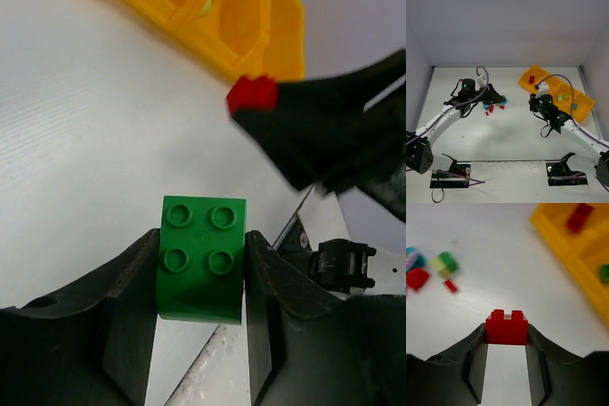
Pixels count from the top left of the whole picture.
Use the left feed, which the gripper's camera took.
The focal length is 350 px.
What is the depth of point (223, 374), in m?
0.47
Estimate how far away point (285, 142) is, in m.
0.25
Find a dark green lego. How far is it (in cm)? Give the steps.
Position in the image: (202, 268)
Opposite edges: (197, 320), (205, 198)
Apparent span = sqrt((205 - 197)^2 + (320 - 198)^2) = 122 px
Real span ≈ 4.5 cm
Depth = focal length * real span / apparent span = 350 * 4.5 / 122 = 12.9 cm
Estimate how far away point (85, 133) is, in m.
0.35
